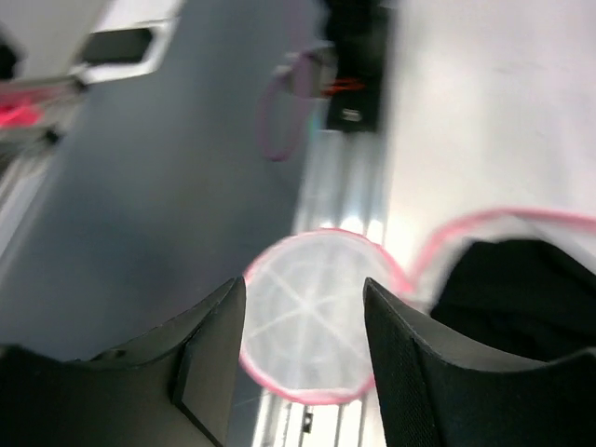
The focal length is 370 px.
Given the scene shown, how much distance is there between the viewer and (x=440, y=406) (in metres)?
0.062

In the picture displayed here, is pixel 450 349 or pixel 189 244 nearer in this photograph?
pixel 450 349

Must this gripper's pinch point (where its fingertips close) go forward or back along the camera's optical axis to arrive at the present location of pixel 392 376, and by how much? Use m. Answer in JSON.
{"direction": "back", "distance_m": 0.052}

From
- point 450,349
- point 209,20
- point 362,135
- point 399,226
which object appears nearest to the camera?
point 450,349

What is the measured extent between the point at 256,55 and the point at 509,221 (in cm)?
41.4

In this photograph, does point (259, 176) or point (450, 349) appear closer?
point (450, 349)

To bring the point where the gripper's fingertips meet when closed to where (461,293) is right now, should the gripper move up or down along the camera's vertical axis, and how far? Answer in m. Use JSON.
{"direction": "down", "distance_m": 0.025}

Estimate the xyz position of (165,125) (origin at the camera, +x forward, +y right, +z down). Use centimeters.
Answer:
(52.2, -20.1, -14.9)

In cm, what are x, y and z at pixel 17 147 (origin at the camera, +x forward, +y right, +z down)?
(58.1, -46.3, -13.1)

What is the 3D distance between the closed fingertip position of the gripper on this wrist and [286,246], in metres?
0.229

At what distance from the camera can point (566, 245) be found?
0.309 m

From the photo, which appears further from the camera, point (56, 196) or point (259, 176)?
point (56, 196)

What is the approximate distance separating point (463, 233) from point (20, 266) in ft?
1.779

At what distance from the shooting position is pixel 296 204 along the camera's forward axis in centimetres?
40.2

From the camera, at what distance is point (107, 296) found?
0.417 meters

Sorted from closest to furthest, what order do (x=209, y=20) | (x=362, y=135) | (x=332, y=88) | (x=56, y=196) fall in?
(x=362, y=135)
(x=332, y=88)
(x=56, y=196)
(x=209, y=20)

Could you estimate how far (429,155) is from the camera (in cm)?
38.5

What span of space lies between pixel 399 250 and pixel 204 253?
21.1cm

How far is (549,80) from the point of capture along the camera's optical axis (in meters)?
0.384

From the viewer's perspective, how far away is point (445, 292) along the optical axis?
24.8 cm

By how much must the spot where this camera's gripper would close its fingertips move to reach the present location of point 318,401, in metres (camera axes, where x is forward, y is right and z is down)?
(0.152, 0.012, 0.125)

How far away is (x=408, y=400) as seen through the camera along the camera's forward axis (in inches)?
3.26

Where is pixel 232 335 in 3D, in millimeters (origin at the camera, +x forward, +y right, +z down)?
(118, -24, 34)

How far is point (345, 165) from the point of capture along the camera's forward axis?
1.330 feet

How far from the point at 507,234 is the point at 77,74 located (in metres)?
0.725

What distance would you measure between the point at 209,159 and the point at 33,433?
456 mm

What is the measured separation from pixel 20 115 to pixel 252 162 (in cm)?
44.9
